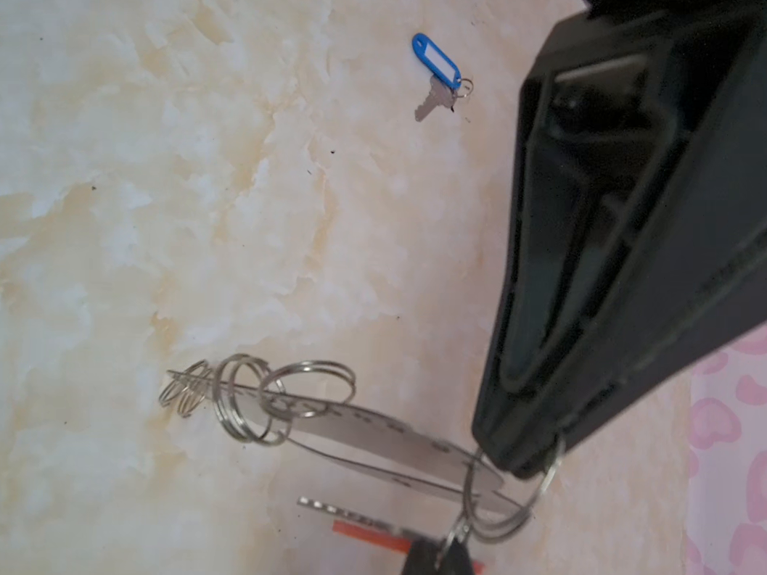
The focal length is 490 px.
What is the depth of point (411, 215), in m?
0.33
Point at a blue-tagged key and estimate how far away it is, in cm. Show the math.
Pixel: (425, 49)
Endpoints: (413, 37), (460, 84)
Size in the image = sqrt((460 - 413)**2 + (84 - 37)**2) = 66 px
True size ~ 4.8 cm
Depth = focal length * true size / size in the image = 490 * 4.8 / 66 = 35.6 cm
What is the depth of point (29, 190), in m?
0.20
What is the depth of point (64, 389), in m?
0.20
